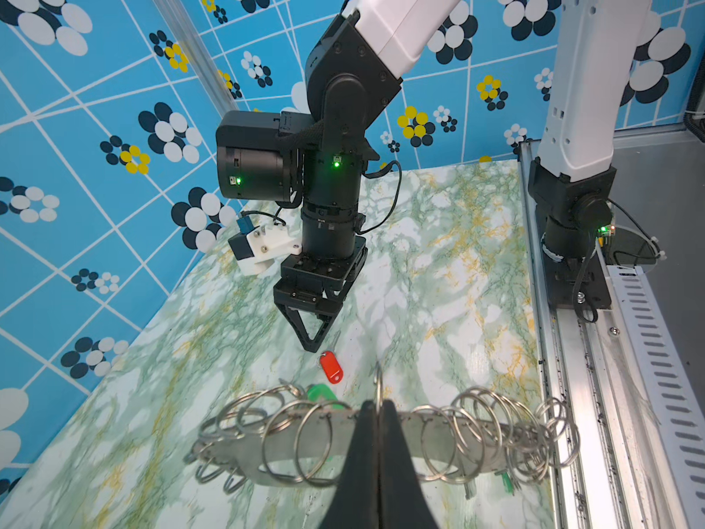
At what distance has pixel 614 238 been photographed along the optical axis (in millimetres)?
407

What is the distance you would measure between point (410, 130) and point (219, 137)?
564mm

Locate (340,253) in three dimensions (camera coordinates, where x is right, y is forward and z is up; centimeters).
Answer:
(-1.0, 30.2, 1.2)

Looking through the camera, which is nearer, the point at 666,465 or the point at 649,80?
the point at 666,465

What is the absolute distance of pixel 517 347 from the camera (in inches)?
14.33

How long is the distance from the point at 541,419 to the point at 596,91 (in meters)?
0.313

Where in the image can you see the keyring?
(424,444)

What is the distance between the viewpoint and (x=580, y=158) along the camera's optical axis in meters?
0.291

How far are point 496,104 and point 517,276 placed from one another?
386 mm

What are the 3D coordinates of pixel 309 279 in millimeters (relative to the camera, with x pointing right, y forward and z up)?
(-39, 296, -13)

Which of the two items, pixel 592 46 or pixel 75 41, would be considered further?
pixel 75 41

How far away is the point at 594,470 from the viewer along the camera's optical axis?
273 millimetres

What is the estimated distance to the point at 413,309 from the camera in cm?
45.0

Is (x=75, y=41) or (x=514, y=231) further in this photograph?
(x=75, y=41)

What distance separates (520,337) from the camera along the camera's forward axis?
1.213 ft

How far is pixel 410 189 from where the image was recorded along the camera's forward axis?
65.3 centimetres

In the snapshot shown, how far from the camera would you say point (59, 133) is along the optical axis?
0.534 m

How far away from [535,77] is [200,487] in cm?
82.9
